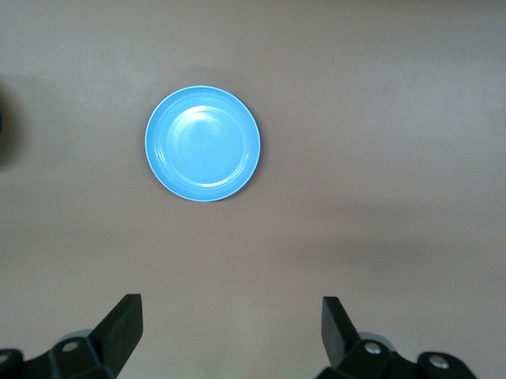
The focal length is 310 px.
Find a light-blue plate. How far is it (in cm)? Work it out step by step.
Position in the image: (202, 136)
Opposite edges: (145, 143), (259, 143)
Apparent size = 259 − 145 = 114 px
True size ≈ 19.9 cm
Distance = focal length × true size / apparent size = 310 × 19.9 / 114 = 54.1 cm
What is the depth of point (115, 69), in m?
0.523
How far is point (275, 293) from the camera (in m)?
0.606
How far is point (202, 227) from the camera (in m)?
0.579
